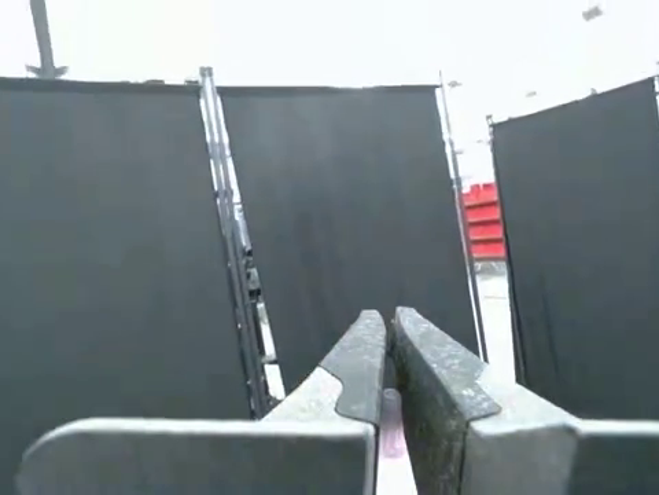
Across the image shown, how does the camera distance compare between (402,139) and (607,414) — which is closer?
(402,139)

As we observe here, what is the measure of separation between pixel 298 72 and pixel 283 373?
261.9 cm

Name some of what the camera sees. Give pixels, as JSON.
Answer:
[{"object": "pen", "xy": [391, 411]}]

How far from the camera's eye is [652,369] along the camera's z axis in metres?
2.007

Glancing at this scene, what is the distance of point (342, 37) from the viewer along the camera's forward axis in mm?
3529

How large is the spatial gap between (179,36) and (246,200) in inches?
84.82

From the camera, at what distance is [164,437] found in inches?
1.38

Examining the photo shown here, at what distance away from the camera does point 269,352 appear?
1.316 m

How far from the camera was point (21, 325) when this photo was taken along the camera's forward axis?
1.020m

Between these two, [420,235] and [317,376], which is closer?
[317,376]

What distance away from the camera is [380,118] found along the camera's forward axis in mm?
1415

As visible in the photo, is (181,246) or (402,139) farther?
(402,139)

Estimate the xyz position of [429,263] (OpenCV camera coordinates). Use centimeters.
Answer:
(32.7, 5.2, 145.4)

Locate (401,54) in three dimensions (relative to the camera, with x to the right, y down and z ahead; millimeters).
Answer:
(622, -1662, 3820)

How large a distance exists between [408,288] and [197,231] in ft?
2.209

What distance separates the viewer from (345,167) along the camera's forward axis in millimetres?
1373

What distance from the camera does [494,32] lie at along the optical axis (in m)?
4.382

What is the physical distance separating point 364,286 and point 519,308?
1.309 m
